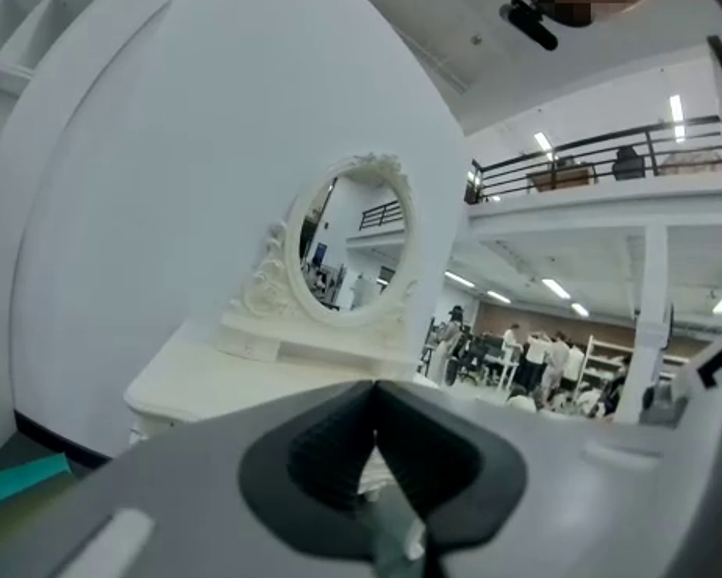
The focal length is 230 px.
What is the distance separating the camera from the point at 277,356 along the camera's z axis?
678 millimetres

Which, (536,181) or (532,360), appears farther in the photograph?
(532,360)

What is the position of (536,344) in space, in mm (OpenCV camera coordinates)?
(4071, 1371, 4712)

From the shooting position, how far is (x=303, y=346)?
0.71 m

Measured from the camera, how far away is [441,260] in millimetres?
1067

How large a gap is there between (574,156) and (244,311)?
3.98 metres

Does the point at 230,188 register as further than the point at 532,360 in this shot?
No

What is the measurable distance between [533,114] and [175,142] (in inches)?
225.19

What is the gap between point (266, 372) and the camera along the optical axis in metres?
0.59

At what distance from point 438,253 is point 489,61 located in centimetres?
453.8

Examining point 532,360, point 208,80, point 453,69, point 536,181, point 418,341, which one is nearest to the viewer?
point 208,80

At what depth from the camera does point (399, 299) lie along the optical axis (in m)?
0.96

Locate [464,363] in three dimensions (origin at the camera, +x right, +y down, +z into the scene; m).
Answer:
(2.347, 1.723, 5.042)

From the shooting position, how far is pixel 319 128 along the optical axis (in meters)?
0.73

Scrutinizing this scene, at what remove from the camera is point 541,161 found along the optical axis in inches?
104.29

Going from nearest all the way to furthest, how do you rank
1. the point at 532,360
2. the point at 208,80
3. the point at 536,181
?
1. the point at 208,80
2. the point at 536,181
3. the point at 532,360

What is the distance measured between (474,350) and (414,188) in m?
5.11

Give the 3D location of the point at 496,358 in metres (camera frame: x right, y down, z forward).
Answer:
(3.086, 1.650, 4.928)

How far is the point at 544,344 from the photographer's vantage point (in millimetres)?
4534

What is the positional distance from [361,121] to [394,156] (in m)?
0.20

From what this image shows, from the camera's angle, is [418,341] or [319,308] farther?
[418,341]

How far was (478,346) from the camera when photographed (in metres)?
5.08

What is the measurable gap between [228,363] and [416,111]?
1242 mm
